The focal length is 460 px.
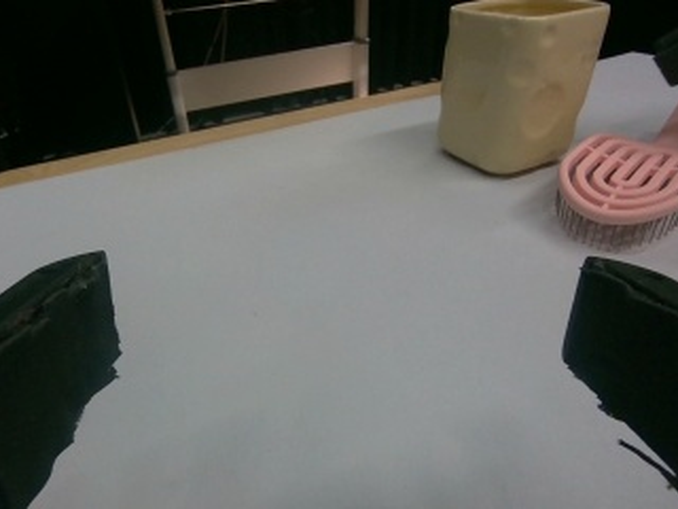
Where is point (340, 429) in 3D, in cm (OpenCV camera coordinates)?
(0.0, 7.0, 18.5)

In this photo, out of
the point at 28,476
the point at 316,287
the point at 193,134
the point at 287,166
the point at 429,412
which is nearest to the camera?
the point at 28,476

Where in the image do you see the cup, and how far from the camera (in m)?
[520, 85], 0.316 m

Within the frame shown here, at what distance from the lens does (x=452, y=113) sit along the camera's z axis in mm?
367

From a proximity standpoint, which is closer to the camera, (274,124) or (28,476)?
(28,476)

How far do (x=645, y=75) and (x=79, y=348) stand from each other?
668mm

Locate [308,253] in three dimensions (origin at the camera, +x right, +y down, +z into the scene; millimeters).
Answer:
(-20, -1, 284)

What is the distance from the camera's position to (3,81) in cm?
152.4

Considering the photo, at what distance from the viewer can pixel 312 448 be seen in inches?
6.99

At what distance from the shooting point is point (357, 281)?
262 millimetres

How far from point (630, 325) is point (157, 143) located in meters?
0.492

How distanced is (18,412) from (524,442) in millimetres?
176

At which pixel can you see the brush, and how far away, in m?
[638, 181], 0.288 m

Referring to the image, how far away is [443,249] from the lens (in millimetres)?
286

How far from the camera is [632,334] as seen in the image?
0.261ft

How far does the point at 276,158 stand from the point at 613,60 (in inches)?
19.17

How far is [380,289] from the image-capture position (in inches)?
10.04

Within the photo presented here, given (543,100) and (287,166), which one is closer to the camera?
(543,100)

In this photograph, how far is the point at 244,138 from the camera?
441 mm
